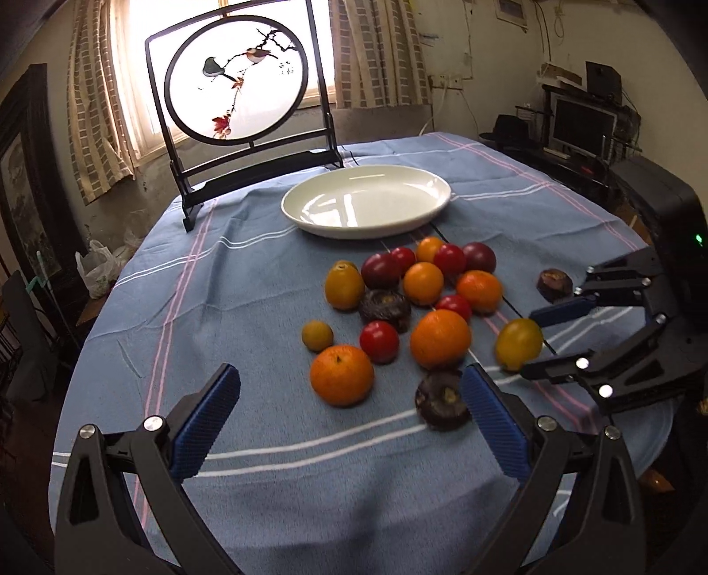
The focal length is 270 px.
Looking through the camera, the spot at pixel (x=194, y=347) is about 235 millimetres away.
The picture puts the spot at pixel (x=490, y=266) at a depth of 242 millimetres.
In terms of distance to the camera, between the spot at pixel (x=297, y=373) and the spot at pixel (x=446, y=376) the larger belongs to the spot at pixel (x=297, y=373).
Taking depth into account, the spot at pixel (x=194, y=347) and the spot at pixel (x=446, y=376) are 230 millimetres apart.
The distance from the camera to the spot at pixel (x=447, y=262) is 238 millimetres.
Along the camera's viewing axis, the spot at pixel (x=365, y=304) is 227 millimetres out.
